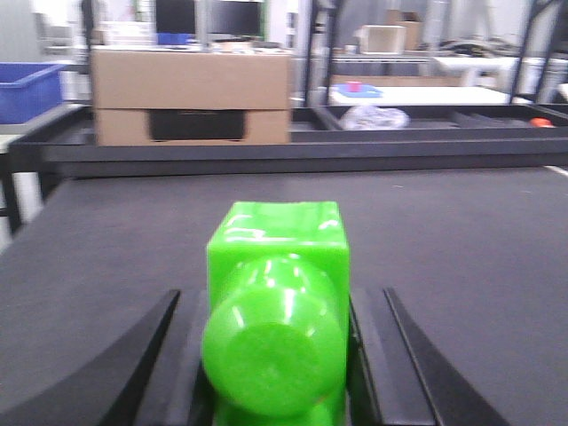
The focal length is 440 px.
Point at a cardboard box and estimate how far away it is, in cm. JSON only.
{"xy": [191, 92], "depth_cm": 100.3}
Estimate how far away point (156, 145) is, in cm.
100.5
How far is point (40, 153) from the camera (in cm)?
129.9
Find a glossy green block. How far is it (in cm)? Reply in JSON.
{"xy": [277, 293], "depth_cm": 9.0}
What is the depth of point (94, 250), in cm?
73.2
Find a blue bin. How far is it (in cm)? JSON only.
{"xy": [31, 89], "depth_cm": 150.5}
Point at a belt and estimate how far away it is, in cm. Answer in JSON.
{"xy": [461, 240], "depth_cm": 79.5}
